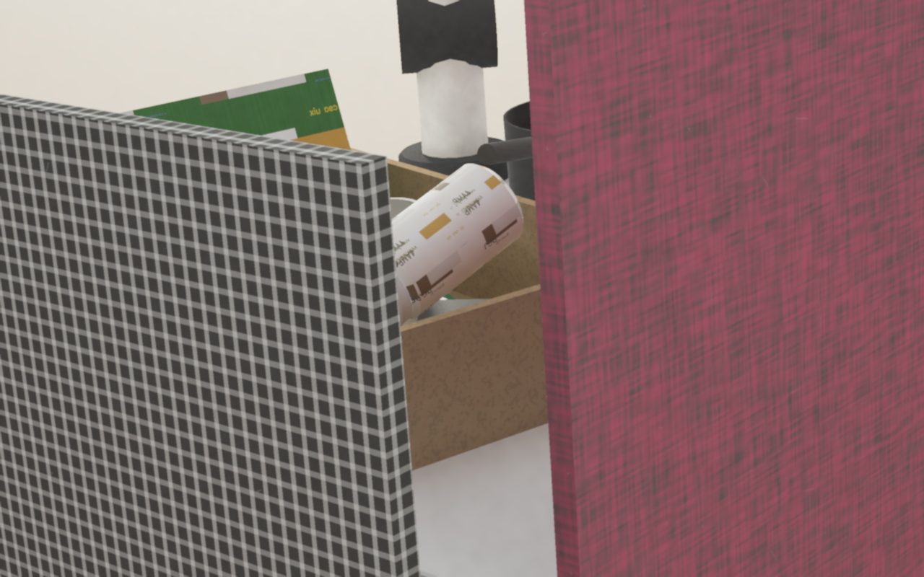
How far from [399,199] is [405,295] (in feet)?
0.934

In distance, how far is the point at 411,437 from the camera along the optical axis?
1680 mm

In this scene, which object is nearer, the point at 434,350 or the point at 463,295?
the point at 434,350

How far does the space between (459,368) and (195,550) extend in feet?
1.247

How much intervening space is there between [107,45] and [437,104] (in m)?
2.385

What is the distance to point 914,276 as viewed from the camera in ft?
5.481

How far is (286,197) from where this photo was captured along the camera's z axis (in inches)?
47.87

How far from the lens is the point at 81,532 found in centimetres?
145.8

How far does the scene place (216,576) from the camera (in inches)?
53.81

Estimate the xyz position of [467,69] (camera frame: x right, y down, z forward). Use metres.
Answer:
(0.006, -0.260, 2.470)

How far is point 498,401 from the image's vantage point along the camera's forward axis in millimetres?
1727

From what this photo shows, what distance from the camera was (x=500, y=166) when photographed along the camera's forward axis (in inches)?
98.32

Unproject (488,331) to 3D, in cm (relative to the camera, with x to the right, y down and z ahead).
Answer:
(2.2, 3.5, 170.5)

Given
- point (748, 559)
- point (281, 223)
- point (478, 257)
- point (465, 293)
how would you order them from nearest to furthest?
point (281, 223), point (748, 559), point (478, 257), point (465, 293)

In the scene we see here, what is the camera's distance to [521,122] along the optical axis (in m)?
2.393

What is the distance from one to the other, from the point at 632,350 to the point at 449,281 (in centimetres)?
40.3

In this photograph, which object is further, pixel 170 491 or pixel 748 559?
pixel 748 559

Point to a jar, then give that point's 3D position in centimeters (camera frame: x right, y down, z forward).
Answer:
(452, 236), at (-0.8, -4.4, 176.5)
